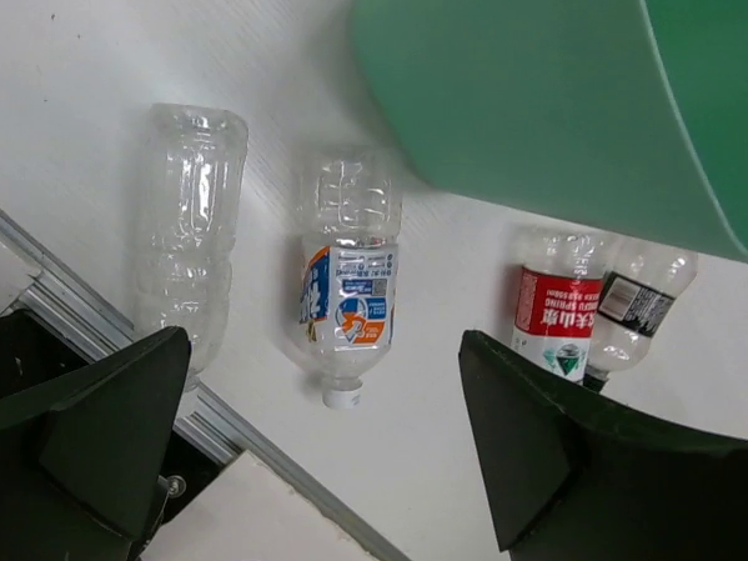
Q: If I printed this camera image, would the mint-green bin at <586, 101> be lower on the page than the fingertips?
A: no
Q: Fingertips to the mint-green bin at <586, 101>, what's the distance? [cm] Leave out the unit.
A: 12.5
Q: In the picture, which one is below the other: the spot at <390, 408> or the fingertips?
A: the spot at <390, 408>
